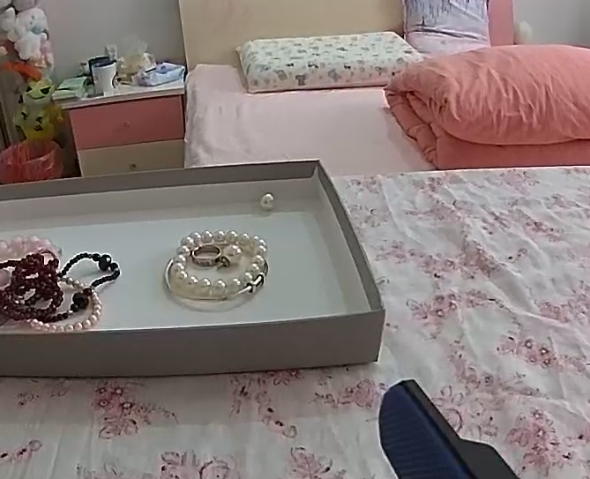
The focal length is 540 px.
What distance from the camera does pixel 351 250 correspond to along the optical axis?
1.140 ft

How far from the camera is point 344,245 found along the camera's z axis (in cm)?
36.7

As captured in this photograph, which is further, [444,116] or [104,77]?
[104,77]

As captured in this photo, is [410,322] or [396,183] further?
[396,183]

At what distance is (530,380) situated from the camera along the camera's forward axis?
0.902ft

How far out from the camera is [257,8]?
6.863 feet

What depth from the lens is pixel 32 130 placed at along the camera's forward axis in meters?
2.03

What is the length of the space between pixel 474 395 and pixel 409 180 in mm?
267

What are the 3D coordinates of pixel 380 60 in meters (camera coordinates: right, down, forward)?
(0.326, -0.624, 1.858)

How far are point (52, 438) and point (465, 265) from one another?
0.945 feet

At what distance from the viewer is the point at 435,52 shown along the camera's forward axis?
1985 millimetres

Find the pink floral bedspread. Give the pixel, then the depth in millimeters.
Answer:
(509, 366), 285 millimeters

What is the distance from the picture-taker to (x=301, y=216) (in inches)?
17.16

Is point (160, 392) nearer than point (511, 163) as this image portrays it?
Yes

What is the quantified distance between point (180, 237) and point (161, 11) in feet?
6.56

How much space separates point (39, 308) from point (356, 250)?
20.2 cm

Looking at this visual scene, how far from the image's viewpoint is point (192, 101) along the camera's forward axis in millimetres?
1845

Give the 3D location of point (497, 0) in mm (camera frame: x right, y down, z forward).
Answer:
(973, -1039, 2178)
